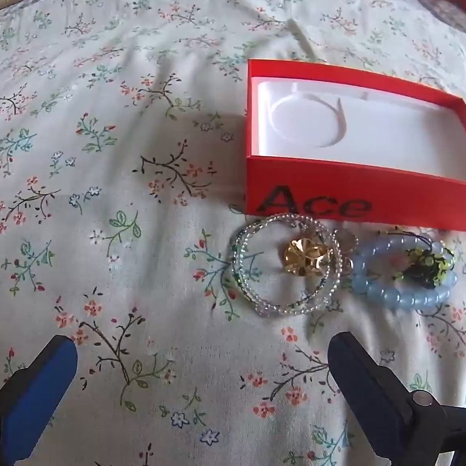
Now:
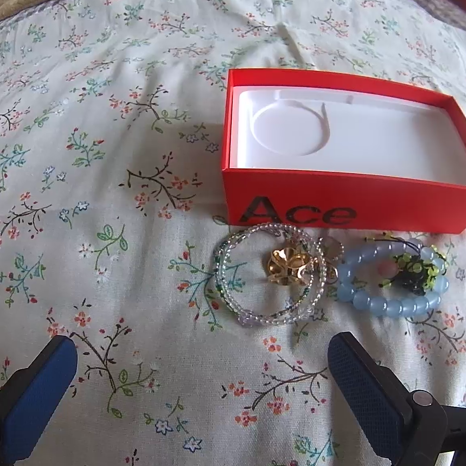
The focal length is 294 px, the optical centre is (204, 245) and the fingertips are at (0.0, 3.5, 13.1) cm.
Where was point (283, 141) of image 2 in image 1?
[300, 133]
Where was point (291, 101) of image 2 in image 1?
[308, 94]
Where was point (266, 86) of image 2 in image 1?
[284, 78]
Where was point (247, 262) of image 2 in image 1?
[264, 251]
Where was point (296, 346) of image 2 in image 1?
[313, 336]
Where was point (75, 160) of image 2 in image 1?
[85, 146]
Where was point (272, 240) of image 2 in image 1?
[288, 231]
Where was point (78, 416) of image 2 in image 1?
[89, 410]
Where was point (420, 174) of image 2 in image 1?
[431, 170]
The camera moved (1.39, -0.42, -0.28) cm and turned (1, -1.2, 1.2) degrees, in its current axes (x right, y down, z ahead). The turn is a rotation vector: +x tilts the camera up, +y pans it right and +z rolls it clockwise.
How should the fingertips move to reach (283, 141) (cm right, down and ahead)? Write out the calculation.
In image 1: (300, 133)
Lens distortion: too large to triangulate
Depth ≈ 17.0 cm
Right of the camera ≈ 4.9 cm
Down from the camera ≈ -6.5 cm
Offset = (right, down, depth) − fingertips = (4.9, -6.5, 17.0) − (0.0, 3.5, 13.1) = (4.9, -10.0, 3.9) cm
Between the fingers? no
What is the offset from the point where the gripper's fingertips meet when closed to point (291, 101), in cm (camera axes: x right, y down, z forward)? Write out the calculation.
In image 1: (308, 94)
Lens distortion: too large to triangulate
Depth ≈ 18.1 cm
Right of the camera ≈ 6.1 cm
Down from the camera ≈ -10.1 cm
Offset = (right, down, depth) − fingertips = (6.1, -10.1, 18.1) − (0.0, 3.5, 13.1) = (6.1, -13.6, 5.0) cm
Between the fingers? no
